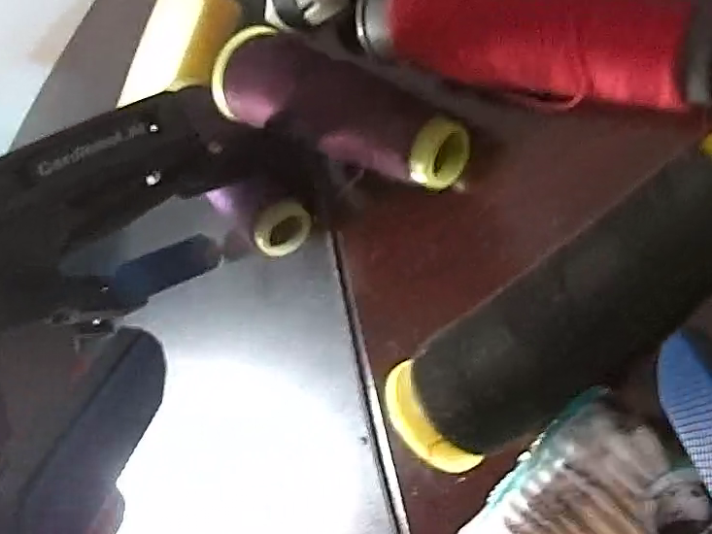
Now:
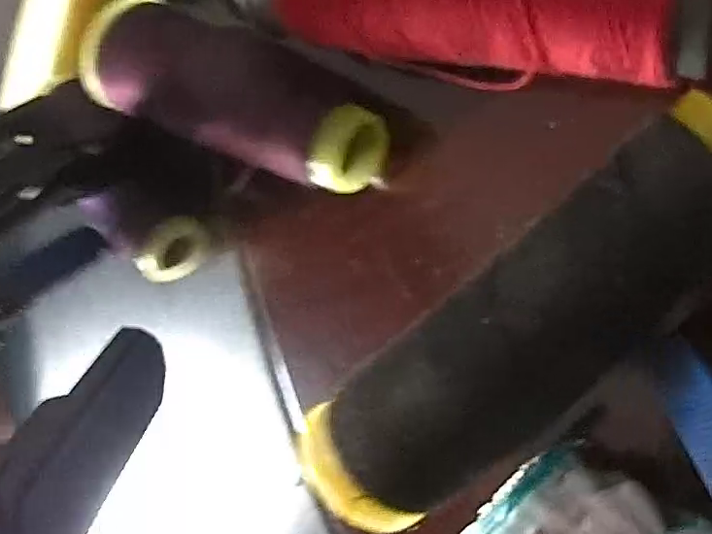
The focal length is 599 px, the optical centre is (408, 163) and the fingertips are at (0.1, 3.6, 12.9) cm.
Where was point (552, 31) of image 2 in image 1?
[597, 65]
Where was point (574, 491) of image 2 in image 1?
[598, 431]
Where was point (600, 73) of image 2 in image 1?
[631, 98]
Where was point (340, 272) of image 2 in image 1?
[426, 253]
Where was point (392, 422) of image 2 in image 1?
[474, 378]
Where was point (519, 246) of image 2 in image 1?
[580, 240]
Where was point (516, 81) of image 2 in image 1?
[569, 102]
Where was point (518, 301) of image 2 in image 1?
[582, 284]
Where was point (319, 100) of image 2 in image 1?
[415, 117]
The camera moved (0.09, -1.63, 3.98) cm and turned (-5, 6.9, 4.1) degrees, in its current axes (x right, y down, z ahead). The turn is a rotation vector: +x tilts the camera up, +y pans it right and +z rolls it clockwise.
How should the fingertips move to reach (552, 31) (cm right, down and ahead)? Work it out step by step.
Same point in image 1: (597, 65)
Lens distortion: too large to triangulate
Estimated depth ~ 11.1 cm
Right of the camera = (x - centre x) * depth / focal length = (552 - 408) * 11.1 / 599 = 2.7 cm
Down from the camera = (y - centre y) * depth / focal length = (31 - 163) * 11.1 / 599 = -2.4 cm
From the fingertips = (right, down, depth) - fingertips = (2.7, -2.4, 11.1) - (0.1, 3.6, 12.9) = (2.6, -6.0, -1.8) cm
If I closed now, would that point be between the fingertips? no
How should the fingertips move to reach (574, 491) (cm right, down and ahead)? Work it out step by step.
Same point in image 1: (598, 431)
Lens distortion: too large to triangulate
Estimated depth ~ 11.1 cm
Right of the camera ~ 3.6 cm
Down from the camera ~ 7.1 cm
From the fingertips = (right, down, depth) - fingertips = (3.6, 7.1, 11.1) - (0.1, 3.6, 12.9) = (3.5, 3.5, -1.8) cm
If I closed now, would that point be between the fingertips? no
